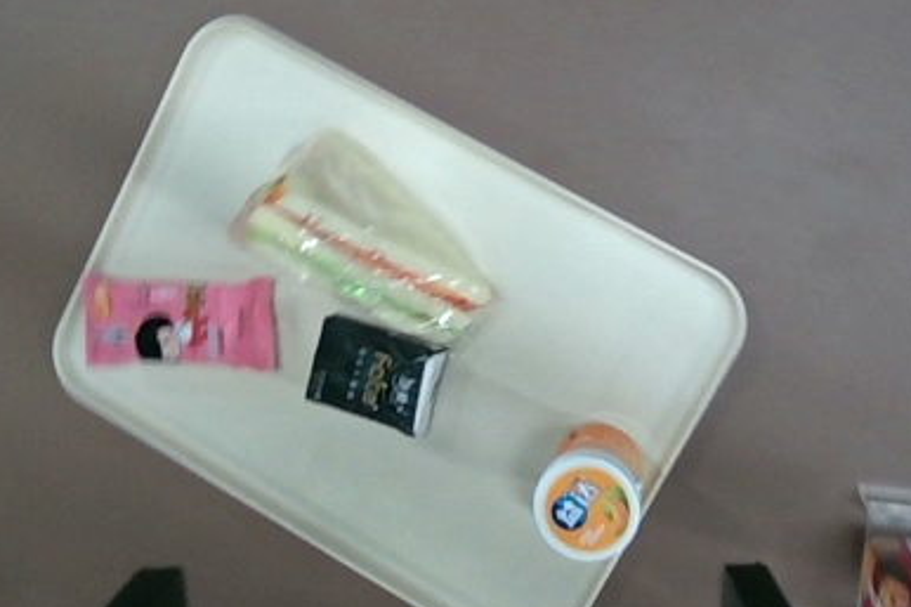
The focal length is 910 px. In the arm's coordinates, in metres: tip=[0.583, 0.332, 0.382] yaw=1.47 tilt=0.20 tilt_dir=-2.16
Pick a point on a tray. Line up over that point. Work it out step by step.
Tray: at (607, 329)
Where the gripper would land: (626, 328)
Error right in the picture ≈ -0.010 m
Error up in the picture ≈ -0.001 m
Picture right, in the arm's axes = (cos(yaw), sin(yaw)) = (cos(1.47), sin(1.47)) = (0.101, 0.995)
Picture up, in the arm's axes = (-sin(yaw), cos(yaw)) = (-0.995, 0.101)
Move = error right * picture right + error up * picture up = -0.010 * (0.101, 0.995) + (-0.001) * (-0.995, 0.101) = (0.000, -0.010) m
New position = tip + move = (0.583, 0.332) + (0.000, -0.010) = (0.583, 0.322) m
Distance to move = sqrt(0.000^2 + (-0.010)^2) = 0.010 m
Lined up before the move (within 0.02 m)? 0.010 < 0.02, so yes
